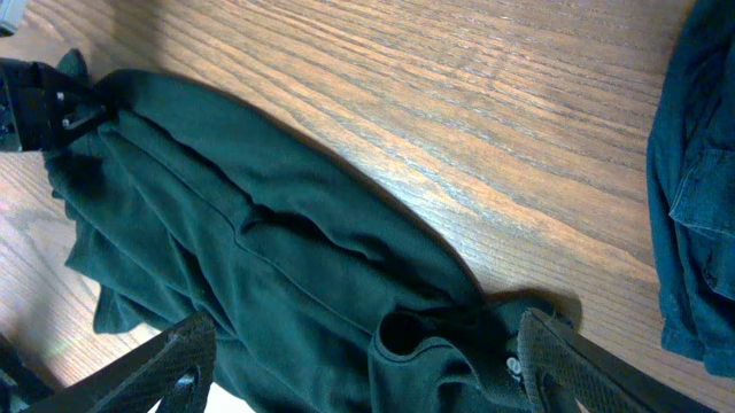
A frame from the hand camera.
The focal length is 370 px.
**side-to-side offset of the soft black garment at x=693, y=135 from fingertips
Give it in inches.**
6.9 to the right

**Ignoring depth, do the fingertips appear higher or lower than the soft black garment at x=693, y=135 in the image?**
Lower

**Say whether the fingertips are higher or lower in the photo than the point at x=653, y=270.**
Lower

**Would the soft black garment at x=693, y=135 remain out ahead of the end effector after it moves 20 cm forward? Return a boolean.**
False

